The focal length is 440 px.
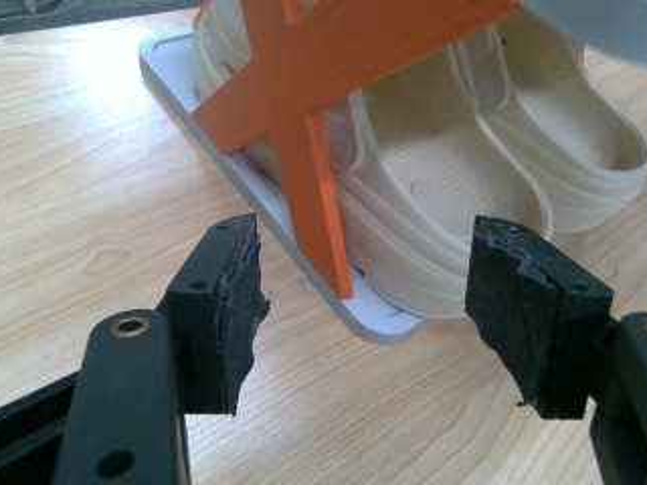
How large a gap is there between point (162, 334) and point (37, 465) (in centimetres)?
2.4

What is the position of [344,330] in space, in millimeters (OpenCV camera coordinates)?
(10, 44, 219)

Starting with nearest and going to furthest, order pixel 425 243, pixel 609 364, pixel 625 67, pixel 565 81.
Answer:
pixel 609 364
pixel 425 243
pixel 565 81
pixel 625 67

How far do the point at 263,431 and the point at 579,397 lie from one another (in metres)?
0.139

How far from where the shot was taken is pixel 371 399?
0.203 m

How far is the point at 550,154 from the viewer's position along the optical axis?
9.33 inches

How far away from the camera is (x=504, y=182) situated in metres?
0.223

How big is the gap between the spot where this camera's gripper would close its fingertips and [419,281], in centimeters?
9.4

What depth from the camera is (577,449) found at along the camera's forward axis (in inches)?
8.31

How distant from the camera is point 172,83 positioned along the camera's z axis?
27.6 centimetres

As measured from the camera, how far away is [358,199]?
8.00 inches

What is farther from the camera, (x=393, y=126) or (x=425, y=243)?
(x=393, y=126)

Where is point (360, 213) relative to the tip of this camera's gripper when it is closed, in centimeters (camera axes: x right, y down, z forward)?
(0.8, -1.6, 9.3)

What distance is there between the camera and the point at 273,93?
0.606 feet

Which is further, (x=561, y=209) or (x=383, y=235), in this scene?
(x=561, y=209)

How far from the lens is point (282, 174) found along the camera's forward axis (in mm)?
207

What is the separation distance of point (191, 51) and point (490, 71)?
7.68 inches

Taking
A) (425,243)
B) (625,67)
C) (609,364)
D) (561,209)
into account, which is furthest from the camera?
(625,67)

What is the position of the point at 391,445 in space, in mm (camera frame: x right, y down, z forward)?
(30, 90, 193)

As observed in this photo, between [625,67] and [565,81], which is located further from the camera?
[625,67]

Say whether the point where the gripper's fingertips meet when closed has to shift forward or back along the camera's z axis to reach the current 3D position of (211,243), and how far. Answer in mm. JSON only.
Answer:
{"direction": "back", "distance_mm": 21}

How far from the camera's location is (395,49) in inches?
5.05

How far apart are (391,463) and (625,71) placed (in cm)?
46.4

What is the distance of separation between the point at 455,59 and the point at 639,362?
0.656 ft

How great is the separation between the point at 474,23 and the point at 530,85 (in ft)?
0.654

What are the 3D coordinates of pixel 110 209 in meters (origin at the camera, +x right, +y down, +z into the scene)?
(-0.112, -0.017, 0.228)

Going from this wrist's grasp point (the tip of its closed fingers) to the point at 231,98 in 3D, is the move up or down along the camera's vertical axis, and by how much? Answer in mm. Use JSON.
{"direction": "up", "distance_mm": 73}
